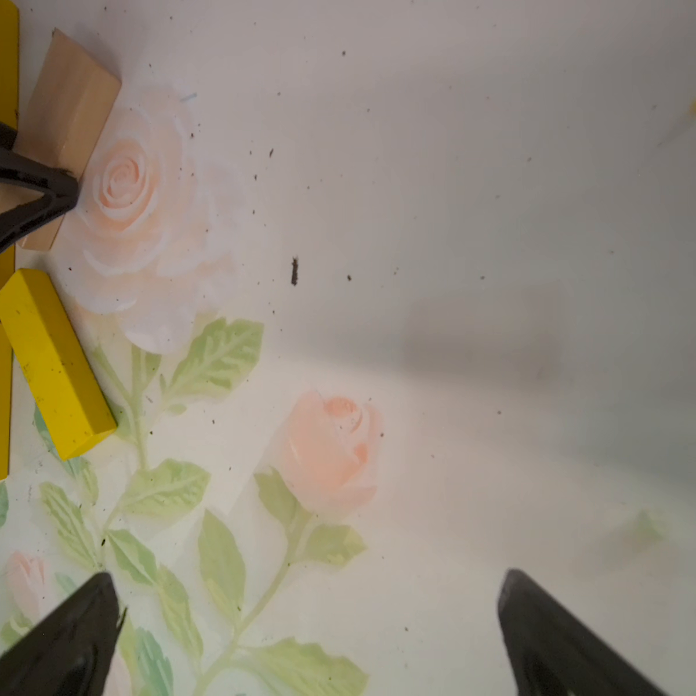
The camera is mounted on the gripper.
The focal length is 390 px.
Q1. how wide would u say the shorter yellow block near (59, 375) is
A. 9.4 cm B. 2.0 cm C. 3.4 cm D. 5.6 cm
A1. C.

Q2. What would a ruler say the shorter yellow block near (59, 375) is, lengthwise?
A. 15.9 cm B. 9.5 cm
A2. B.

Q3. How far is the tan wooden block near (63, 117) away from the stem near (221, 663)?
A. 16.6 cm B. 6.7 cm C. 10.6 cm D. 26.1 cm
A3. D.

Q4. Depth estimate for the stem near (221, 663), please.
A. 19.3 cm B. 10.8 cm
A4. A.

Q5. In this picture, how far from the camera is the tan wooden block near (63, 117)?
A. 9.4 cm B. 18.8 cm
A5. B.

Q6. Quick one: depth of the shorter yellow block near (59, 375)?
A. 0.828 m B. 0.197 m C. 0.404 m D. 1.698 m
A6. B.

